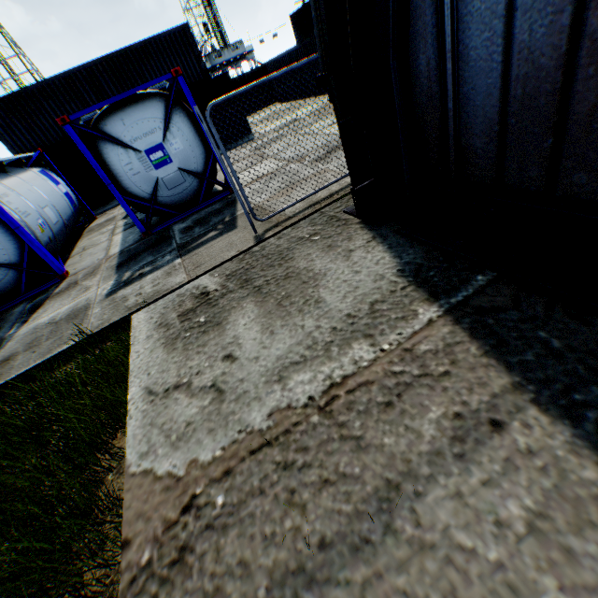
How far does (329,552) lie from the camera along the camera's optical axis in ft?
4.51

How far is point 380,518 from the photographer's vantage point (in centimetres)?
141

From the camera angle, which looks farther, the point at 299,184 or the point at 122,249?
the point at 122,249

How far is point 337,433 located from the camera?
1781 mm

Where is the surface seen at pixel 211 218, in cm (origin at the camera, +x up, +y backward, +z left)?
(205, -758, 222)

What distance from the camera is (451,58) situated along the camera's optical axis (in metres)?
2.12

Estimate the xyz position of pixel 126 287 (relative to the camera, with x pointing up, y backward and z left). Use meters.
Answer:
(0.24, -6.02, 3.47)

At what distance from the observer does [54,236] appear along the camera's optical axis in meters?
8.95

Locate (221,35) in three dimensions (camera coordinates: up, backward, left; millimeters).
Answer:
(49438, -56000, 14438)

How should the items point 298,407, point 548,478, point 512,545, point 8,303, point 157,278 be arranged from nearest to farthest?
point 512,545, point 548,478, point 298,407, point 157,278, point 8,303

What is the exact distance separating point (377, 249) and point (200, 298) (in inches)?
83.1

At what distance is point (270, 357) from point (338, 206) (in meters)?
2.67

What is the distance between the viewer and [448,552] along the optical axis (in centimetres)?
124

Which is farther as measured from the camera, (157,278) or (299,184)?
(299,184)

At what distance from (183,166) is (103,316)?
186 inches

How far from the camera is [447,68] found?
2189mm

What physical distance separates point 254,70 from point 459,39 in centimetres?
3284

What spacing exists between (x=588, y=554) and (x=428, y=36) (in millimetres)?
3064

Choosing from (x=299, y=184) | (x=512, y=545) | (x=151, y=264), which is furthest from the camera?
(x=299, y=184)

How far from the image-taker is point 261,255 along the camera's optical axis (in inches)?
154

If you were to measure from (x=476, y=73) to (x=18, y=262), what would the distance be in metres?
9.96

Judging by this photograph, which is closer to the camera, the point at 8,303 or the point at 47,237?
the point at 8,303

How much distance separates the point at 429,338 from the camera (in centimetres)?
206
